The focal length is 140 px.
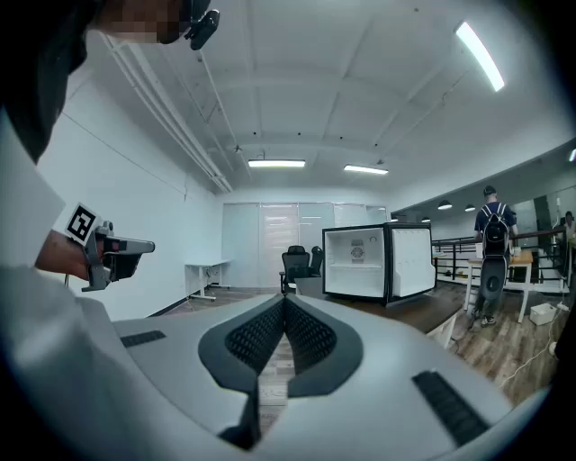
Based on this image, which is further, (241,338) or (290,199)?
(290,199)

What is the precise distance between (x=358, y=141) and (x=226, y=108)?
3271 mm

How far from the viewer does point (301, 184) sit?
4092mm

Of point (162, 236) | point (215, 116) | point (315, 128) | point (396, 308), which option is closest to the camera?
point (396, 308)

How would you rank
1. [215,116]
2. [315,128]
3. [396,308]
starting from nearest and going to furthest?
[396,308]
[215,116]
[315,128]

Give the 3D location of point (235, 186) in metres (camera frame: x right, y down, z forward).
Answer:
(-1.634, -1.330, 3.975)

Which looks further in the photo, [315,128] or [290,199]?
[290,199]

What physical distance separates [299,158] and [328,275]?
3.609 m

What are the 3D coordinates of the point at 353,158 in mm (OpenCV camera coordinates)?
(1872, -2059, 3437)

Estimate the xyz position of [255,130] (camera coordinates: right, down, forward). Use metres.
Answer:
(-0.768, -2.330, 2.731)

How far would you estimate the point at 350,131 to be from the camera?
2.710 metres

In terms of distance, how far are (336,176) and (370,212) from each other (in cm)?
167.7

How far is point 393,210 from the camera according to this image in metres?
3.858

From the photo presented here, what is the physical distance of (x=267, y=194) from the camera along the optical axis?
3.978m

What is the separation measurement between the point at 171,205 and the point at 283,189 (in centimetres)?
292.1

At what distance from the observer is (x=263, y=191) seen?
399.2 centimetres

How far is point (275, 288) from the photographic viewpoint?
347.6 centimetres

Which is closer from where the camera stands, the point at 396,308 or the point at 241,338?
the point at 241,338

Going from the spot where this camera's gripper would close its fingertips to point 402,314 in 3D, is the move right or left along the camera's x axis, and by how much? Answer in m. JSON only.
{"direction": "right", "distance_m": 0.599}

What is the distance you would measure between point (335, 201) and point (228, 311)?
14.262 ft

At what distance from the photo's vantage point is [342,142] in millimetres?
3083

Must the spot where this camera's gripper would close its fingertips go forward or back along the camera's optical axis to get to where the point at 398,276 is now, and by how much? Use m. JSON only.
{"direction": "forward", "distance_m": 0.497}

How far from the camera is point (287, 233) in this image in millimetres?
3788

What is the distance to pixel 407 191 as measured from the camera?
322.2 cm

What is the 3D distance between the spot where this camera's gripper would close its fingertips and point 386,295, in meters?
0.856

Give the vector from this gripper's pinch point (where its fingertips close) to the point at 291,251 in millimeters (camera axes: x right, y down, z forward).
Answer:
(65, 355, 2391)

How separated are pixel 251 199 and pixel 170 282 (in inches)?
114.95
